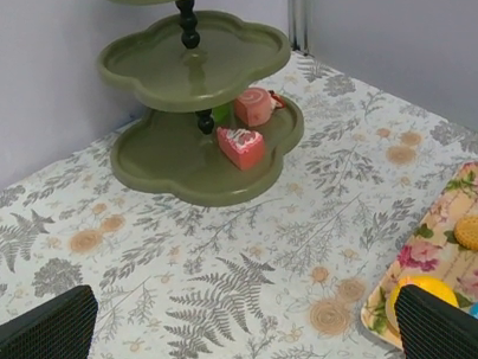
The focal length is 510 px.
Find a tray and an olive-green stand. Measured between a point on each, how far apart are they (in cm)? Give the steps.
Tray: pixel (432, 256), depth ≈ 55.8 cm
Olive-green stand: pixel (188, 62), depth ≈ 62.4 cm
Difference in the image plane ≈ 36.3 cm
Depth difference = 62.4 − 55.8 = 6.6 cm
Total distance = √(difference in the image plane² + depth difference²) = √(36.3² + 6.6²) = 36.9 cm
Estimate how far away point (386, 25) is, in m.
0.810
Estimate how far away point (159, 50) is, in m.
0.655
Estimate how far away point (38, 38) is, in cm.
65.0
